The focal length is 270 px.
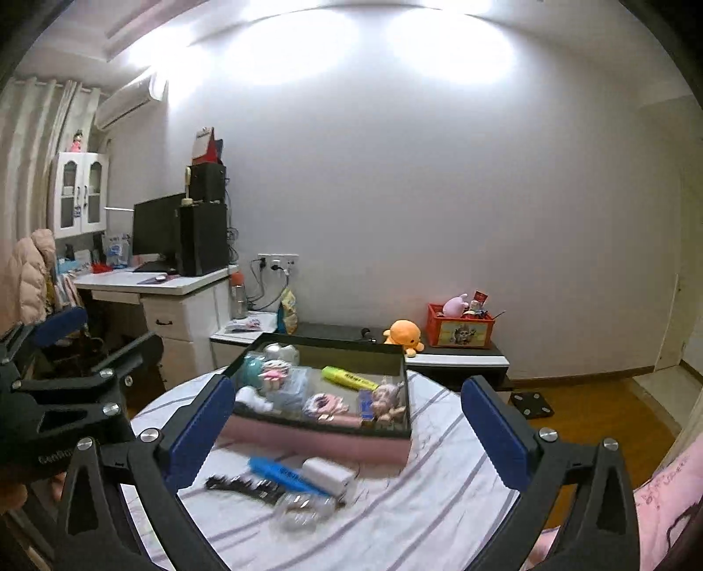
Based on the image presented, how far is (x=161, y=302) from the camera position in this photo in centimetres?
101.9

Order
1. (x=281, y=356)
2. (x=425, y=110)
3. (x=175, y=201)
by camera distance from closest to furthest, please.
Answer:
(x=281, y=356) → (x=425, y=110) → (x=175, y=201)

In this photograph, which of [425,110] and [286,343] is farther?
[425,110]

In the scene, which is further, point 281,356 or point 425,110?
point 425,110

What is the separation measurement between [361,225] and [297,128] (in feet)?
2.15

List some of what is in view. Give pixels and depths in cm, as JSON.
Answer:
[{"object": "yellow highlighter", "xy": [349, 377], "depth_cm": 44.8}, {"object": "blue pen", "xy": [286, 474], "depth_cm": 25.2}, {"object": "white block", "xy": [330, 476], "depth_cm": 23.8}, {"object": "striped white cloth", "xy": [431, 504], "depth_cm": 21.9}]

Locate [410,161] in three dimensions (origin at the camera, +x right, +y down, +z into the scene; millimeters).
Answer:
(328, -717, 1235)

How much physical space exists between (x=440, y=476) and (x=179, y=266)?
139.6cm

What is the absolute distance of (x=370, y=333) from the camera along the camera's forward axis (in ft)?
4.53

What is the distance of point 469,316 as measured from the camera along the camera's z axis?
4.113 feet

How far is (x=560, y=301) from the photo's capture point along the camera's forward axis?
4.311 feet

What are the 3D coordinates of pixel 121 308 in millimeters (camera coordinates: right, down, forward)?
(-2015, 72, 1809)

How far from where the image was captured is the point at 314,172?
1308mm

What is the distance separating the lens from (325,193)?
52.54 inches

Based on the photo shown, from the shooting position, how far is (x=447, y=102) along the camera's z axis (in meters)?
1.10

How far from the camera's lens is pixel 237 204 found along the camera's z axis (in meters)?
1.40

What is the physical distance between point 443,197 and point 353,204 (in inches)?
18.58

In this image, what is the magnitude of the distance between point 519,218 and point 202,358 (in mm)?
1810
